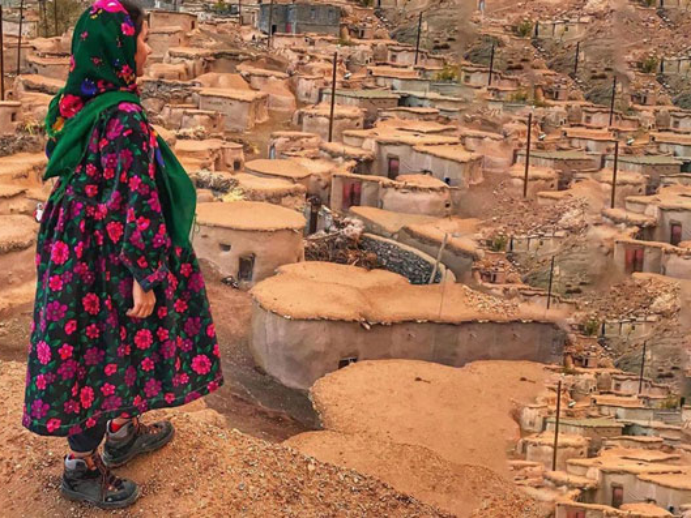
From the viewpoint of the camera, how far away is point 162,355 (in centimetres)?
367

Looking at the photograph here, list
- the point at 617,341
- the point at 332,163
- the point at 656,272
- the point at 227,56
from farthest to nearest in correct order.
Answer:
the point at 227,56 → the point at 332,163 → the point at 656,272 → the point at 617,341

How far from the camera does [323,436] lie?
22.8ft

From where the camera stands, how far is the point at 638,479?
732 cm

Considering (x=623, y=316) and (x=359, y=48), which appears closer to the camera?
(x=623, y=316)

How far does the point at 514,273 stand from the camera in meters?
12.0

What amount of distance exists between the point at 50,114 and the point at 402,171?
577 inches

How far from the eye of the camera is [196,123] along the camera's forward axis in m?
20.1

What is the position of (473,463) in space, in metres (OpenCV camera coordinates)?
(0.90, 1.44, 7.43)

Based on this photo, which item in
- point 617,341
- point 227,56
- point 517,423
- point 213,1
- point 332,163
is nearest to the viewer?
point 517,423

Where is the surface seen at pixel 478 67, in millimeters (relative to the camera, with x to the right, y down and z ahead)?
(3851, -5551, 30574)

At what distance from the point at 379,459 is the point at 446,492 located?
473mm

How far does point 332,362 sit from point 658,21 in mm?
26314

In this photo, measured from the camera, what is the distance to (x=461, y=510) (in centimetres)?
555

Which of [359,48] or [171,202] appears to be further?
[359,48]

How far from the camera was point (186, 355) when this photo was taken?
12.3ft

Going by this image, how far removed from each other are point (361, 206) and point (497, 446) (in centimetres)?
835

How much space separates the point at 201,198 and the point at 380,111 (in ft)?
31.2

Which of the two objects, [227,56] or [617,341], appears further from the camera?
[227,56]

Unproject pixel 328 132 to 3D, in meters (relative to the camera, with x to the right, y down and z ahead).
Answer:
(-0.34, -2.55, 21.23)

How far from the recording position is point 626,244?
43.5 ft

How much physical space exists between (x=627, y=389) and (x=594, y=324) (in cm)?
133

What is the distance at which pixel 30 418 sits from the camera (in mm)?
3528
